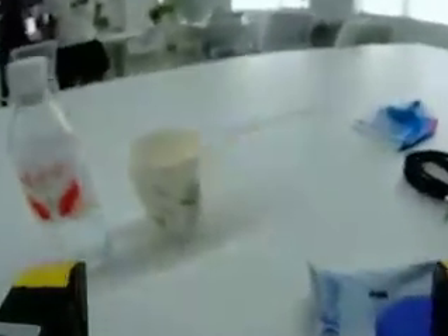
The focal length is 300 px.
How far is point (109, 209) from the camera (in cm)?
28.3
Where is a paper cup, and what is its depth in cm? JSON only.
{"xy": [171, 178], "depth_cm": 22.0}
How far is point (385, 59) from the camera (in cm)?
108.8
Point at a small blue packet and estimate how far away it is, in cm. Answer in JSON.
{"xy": [399, 123], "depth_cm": 43.1}
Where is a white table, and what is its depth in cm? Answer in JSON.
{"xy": [272, 98], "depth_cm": 61.9}
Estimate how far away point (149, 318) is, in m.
0.17
